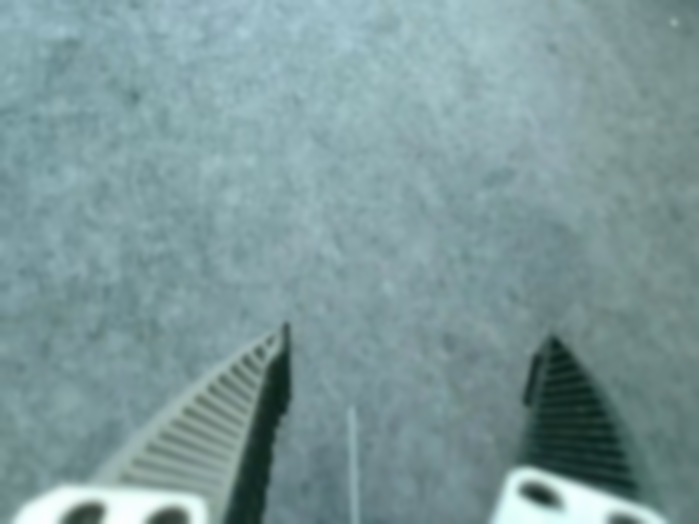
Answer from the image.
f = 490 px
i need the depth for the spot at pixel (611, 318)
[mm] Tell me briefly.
224 millimeters or so.
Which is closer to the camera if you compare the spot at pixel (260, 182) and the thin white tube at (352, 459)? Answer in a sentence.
Pretty sure it's the thin white tube at (352, 459).
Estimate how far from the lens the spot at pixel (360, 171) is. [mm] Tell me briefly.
Looks like 233 millimeters.
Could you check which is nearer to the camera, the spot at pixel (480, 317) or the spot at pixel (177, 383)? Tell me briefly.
The spot at pixel (177, 383).
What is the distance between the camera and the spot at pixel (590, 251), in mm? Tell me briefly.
Looks like 237 millimeters.
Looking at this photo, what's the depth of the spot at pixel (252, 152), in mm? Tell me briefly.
226 millimeters or so.
